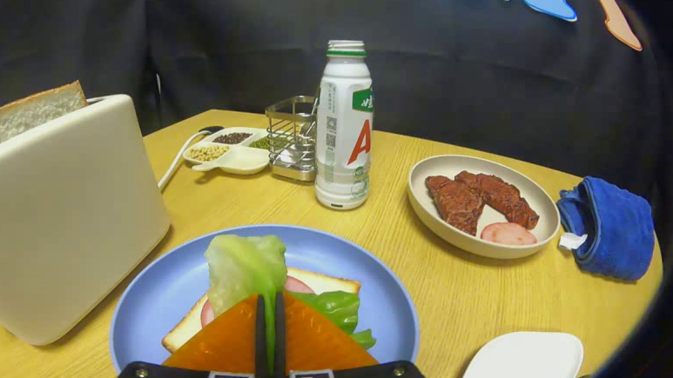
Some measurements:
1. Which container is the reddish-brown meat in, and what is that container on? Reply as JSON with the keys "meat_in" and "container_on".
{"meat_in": "bowl", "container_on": "table"}
2. the depth at the cream toaster at 51,209 (inches)?
Approx. 4.6 in.
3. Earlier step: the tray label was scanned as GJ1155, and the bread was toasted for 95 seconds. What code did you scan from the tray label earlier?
GJ1155
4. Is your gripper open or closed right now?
My gripper is closed on a piece of leafy green lettuce.
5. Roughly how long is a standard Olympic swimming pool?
50 metres
6. What's the camera depth reading for the divided seasoning dish at 231,151 (inches)?
Approx. 16.5 in.
7. how far away is the spot at 421,76 from the camera in this shot
Report lengths in inches.
Approx. 20.9 in.
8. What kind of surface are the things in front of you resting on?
A light wooden table
9. Which is closer: the white bottle at 345,127, the blue plate at 156,287?
The blue plate.
